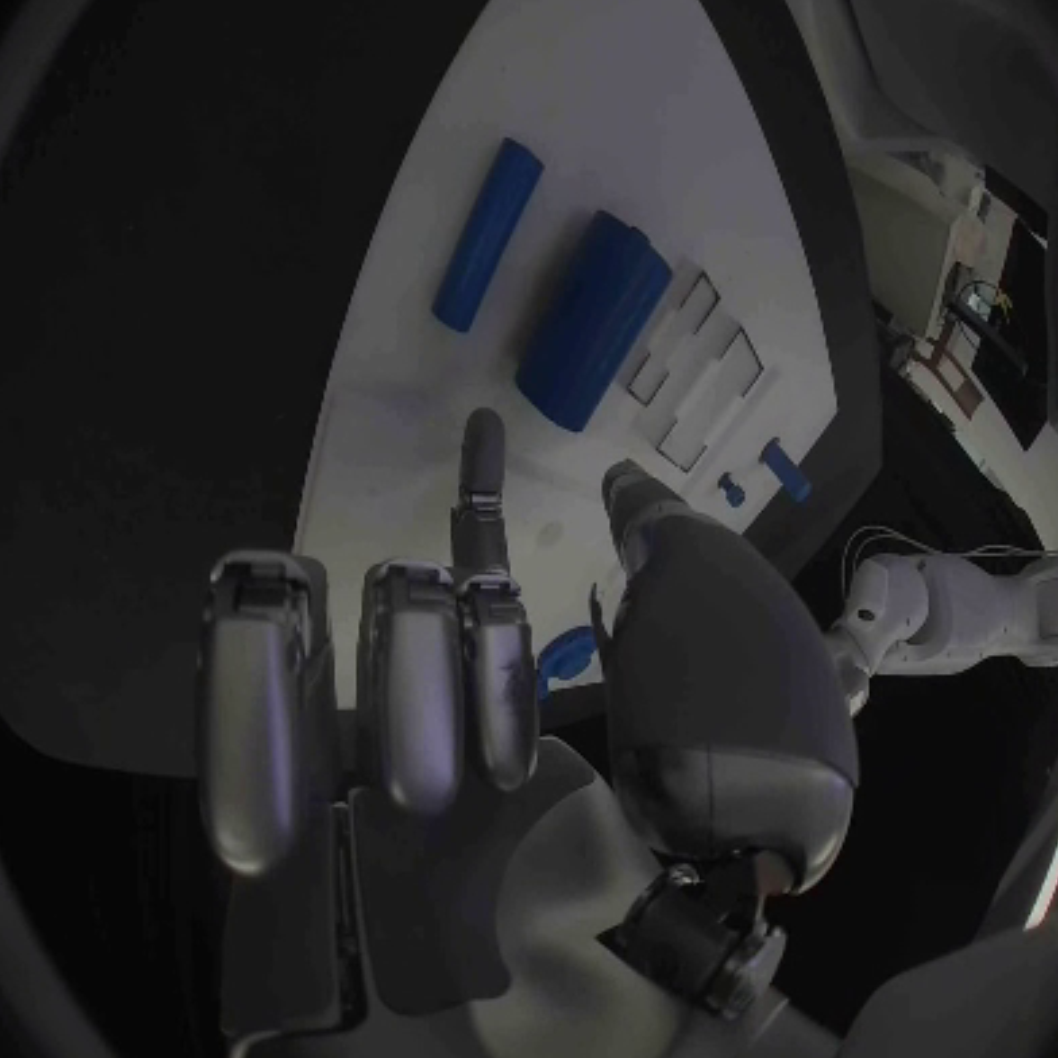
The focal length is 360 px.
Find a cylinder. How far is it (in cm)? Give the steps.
Pixel: (595, 311)
Opposite edges: (539, 408), (641, 233)
Size in pixels = √((641 - 539)² + (408 - 233)²) = 203 px
True size ≈ 5.9 cm
Distance from the camera = focal length · true size / size in pixels = 360 · 5.9 / 203 = 10.5 cm
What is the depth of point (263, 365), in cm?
10.2
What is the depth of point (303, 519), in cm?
13.7
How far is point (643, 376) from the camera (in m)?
0.155
